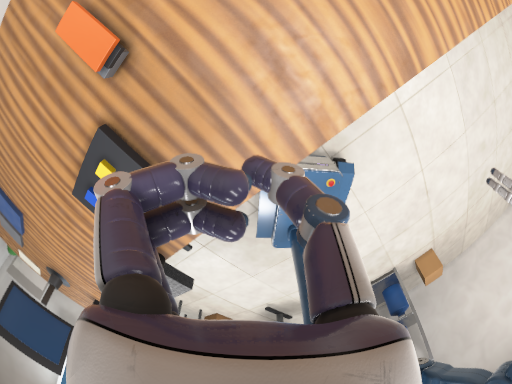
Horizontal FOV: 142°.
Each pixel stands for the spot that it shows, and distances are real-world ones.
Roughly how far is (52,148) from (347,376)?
68.3 centimetres

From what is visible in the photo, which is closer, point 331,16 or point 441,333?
point 331,16

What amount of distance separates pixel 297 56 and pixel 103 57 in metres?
0.328

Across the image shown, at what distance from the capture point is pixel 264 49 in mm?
292

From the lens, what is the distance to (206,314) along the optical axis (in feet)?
8.181

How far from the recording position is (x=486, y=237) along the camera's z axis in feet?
5.931

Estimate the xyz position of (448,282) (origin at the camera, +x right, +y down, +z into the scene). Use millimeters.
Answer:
(3031, 1425, 2026)

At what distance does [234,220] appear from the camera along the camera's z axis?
9.4cm

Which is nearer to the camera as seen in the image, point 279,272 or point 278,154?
point 278,154

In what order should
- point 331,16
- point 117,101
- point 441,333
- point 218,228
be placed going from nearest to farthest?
point 218,228
point 331,16
point 117,101
point 441,333

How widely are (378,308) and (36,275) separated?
186.01 inches

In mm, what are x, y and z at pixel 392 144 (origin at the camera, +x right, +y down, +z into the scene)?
(917, -319, 1158)

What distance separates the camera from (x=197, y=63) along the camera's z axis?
30.1 cm

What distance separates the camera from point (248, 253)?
1705 millimetres

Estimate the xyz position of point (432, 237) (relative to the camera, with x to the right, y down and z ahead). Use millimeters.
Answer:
(2045, 527, 1747)

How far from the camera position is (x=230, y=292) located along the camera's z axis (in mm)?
2097

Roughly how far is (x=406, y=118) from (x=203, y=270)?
6.890ft

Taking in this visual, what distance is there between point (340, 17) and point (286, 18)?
9.9 cm

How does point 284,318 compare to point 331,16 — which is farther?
point 284,318

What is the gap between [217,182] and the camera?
8.0 centimetres

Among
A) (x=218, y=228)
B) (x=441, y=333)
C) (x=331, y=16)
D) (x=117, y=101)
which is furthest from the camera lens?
(x=441, y=333)

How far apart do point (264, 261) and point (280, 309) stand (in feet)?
3.697

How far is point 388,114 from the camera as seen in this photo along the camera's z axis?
1.046 meters
